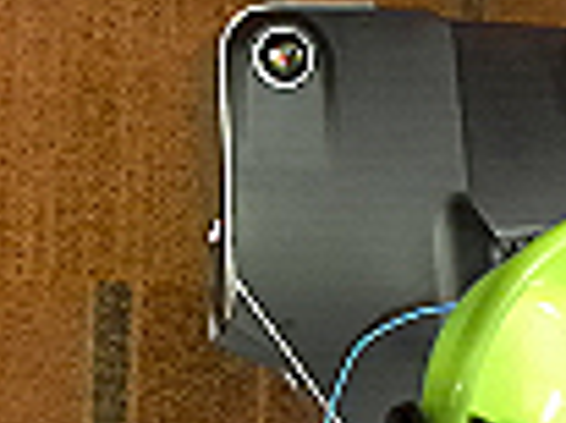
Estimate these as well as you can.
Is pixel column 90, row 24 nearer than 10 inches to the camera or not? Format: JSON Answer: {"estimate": false}
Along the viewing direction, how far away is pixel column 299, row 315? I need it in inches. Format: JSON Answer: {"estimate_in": 16.3}
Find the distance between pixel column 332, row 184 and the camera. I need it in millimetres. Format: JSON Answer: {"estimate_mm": 440}
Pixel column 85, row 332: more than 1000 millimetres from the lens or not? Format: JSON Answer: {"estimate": false}
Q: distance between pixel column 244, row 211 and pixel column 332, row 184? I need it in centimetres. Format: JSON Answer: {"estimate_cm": 8.0}
